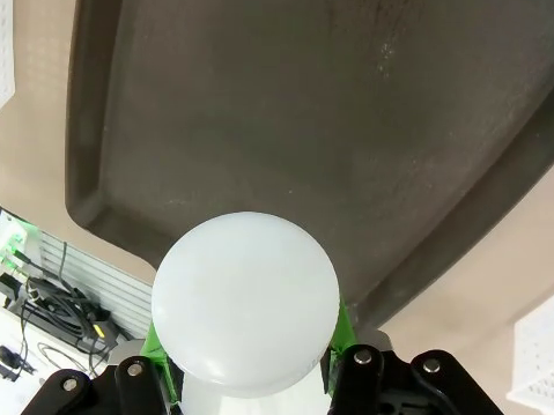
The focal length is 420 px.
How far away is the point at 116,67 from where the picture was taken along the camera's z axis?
0.834 feet

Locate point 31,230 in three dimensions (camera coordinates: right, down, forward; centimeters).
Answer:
(-44.4, 4.2, 67.3)

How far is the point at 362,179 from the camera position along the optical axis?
275 millimetres

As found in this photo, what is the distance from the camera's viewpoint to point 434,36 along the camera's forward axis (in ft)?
0.660

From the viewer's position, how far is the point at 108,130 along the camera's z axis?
29.5cm

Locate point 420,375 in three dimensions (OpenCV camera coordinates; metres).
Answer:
(0.037, 0.042, 0.097)

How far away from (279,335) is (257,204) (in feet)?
0.681

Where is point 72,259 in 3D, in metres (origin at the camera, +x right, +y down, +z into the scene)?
(-0.380, 0.098, 0.715)

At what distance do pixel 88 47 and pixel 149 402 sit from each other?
21.8cm

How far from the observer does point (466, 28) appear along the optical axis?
0.633ft

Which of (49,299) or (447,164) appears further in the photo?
(49,299)

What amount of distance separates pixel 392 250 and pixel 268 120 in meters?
0.137

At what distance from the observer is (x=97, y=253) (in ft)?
1.385

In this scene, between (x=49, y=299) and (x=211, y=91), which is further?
(x=49, y=299)

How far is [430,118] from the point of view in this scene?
23.4 cm

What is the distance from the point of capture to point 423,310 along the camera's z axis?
0.356m

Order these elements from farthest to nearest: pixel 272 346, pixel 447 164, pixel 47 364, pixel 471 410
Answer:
pixel 47 364, pixel 447 164, pixel 272 346, pixel 471 410

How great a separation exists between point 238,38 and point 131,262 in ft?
0.905

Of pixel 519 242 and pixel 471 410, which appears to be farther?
pixel 519 242

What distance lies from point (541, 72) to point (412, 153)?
3.80 inches

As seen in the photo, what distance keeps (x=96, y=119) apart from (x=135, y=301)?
1.814 feet

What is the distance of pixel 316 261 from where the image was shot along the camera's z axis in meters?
0.121

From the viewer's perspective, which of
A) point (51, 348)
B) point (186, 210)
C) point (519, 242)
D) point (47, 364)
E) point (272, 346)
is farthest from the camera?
point (47, 364)
